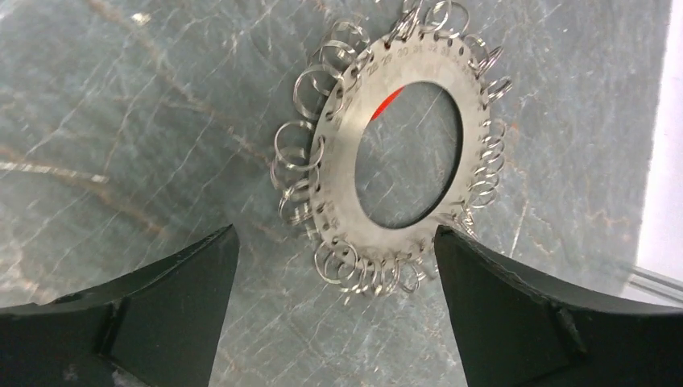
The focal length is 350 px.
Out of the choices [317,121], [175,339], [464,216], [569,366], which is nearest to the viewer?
[569,366]

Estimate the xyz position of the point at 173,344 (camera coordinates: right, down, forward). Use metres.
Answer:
(-0.044, 0.040, 0.092)

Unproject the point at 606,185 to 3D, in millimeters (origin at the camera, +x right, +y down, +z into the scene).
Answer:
(318, -11, 411)

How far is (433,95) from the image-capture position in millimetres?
204

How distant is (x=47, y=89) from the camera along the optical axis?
0.350ft

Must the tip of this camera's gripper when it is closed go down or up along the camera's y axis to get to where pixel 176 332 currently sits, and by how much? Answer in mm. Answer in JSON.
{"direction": "down", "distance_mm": 21}

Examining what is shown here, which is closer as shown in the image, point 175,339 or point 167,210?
point 175,339

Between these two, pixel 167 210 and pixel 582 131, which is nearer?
pixel 167 210

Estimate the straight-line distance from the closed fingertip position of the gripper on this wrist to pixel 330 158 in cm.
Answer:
4.2

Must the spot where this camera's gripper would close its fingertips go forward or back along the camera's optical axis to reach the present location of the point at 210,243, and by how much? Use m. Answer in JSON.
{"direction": "back", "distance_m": 0.028}

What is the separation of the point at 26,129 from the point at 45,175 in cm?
1.5

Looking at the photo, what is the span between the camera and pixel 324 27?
153 millimetres

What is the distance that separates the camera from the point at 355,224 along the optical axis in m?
0.195

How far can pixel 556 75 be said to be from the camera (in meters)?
0.277

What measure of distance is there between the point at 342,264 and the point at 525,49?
0.646 feet

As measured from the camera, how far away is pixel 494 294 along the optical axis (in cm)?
9.5

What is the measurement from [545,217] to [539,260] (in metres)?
0.049

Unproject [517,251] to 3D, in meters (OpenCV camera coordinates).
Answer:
(0.164, 0.053, 0.321)

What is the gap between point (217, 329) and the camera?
0.124m

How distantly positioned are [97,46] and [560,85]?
31.6 centimetres

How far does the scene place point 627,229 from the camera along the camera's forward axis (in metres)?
0.513

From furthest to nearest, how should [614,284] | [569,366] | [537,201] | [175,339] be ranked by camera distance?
[614,284], [537,201], [175,339], [569,366]

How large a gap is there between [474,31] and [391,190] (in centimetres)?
10.9

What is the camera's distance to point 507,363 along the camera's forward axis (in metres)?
0.088

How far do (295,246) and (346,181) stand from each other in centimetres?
4.2

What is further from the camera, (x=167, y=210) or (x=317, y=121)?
(x=317, y=121)

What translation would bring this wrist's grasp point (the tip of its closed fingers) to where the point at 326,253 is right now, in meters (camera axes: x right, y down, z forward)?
(-0.006, 0.015, 0.039)
